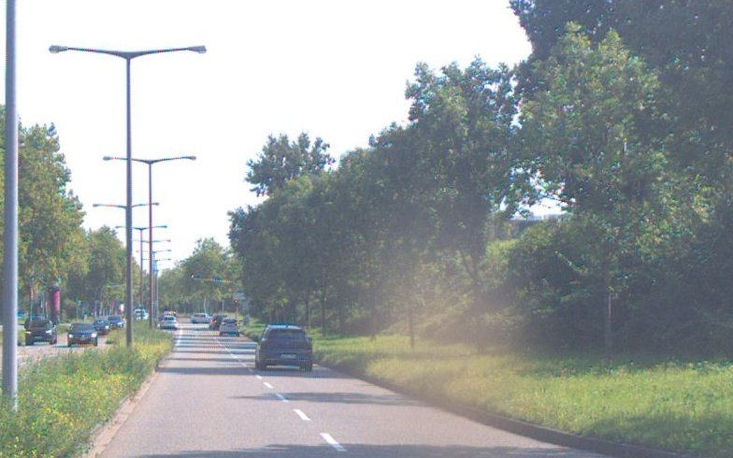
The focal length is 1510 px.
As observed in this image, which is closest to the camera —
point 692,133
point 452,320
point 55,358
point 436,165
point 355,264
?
point 692,133

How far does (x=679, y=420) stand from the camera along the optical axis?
1987 centimetres

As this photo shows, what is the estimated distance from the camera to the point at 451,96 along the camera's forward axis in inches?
1868

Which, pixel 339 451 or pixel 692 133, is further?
pixel 692 133

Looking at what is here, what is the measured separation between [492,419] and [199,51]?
2841cm

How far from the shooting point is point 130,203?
1989 inches

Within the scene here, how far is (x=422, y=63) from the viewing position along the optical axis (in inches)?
1929

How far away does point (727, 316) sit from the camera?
35.9m

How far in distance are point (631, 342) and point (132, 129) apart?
19.3 m

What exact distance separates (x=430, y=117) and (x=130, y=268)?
11115 mm

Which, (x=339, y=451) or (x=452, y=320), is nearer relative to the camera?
(x=339, y=451)

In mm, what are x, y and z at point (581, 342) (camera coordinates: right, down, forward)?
(6239, 3160, 44336)

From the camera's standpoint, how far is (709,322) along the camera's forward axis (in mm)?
34745

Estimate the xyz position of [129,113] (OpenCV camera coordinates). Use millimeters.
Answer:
(-7984, -3698, 50763)

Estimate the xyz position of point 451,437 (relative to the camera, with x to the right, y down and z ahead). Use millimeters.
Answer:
(1181, 2789, 21106)

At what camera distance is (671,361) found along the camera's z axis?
3172 cm

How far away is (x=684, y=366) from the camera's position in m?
32.1

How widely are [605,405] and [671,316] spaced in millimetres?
15473

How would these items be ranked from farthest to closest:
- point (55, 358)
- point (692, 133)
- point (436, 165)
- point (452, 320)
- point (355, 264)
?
1. point (355, 264)
2. point (452, 320)
3. point (436, 165)
4. point (55, 358)
5. point (692, 133)

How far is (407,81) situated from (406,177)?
344 cm

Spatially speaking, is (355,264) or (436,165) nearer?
(436,165)

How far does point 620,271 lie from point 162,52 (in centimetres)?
1805

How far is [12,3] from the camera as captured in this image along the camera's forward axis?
17.4m
